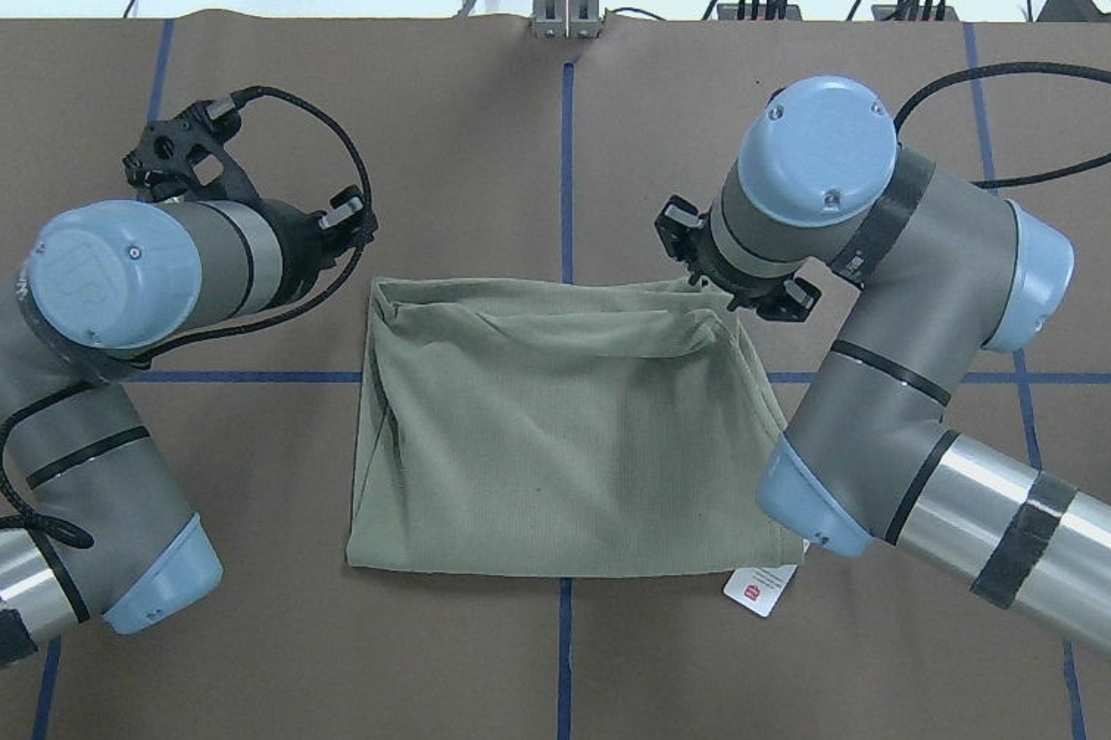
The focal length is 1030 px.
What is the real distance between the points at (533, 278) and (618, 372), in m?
0.115
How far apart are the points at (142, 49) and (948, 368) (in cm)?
87.4
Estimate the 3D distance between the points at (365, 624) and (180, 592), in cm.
21.6
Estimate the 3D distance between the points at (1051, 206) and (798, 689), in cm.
53.2
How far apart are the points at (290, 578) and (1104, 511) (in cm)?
59.1
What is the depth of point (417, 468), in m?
0.819
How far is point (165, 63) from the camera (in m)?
1.017
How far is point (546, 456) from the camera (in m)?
0.842
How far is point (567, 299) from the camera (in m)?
0.897
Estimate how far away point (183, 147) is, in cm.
67.7
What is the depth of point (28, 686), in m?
0.796
